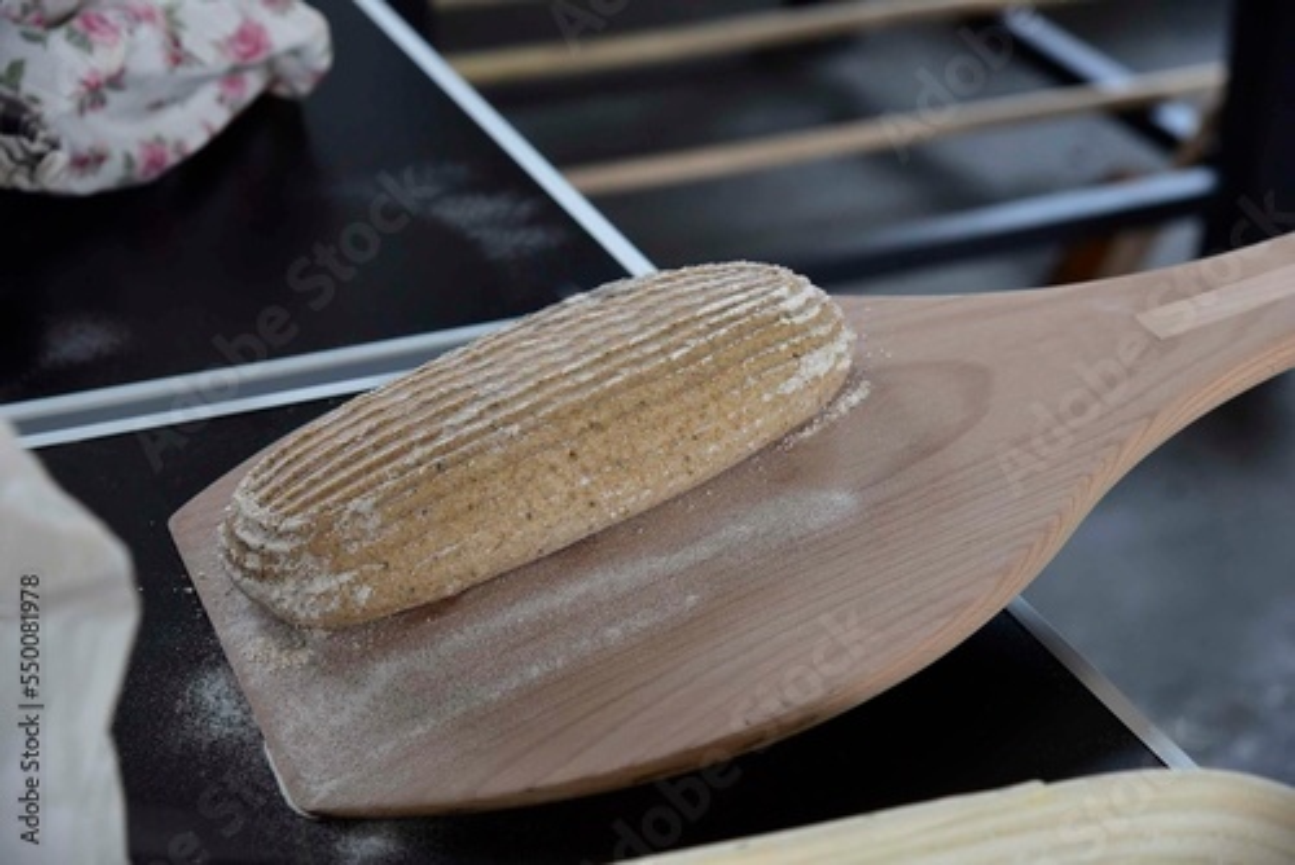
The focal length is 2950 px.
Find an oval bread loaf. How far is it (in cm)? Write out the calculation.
Position in the image: (532, 441)
Endpoints: (231, 571), (837, 312)
Apparent size = sqrt((837 - 231)**2 + (571 - 312)**2) = 659 px
Real size ~ 27.0 cm
Depth = focal length * real size / apparent size = 2950 * 27.0 / 659 = 120.9 cm
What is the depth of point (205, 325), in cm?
142.1
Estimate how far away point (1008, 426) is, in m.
1.255
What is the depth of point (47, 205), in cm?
151.4
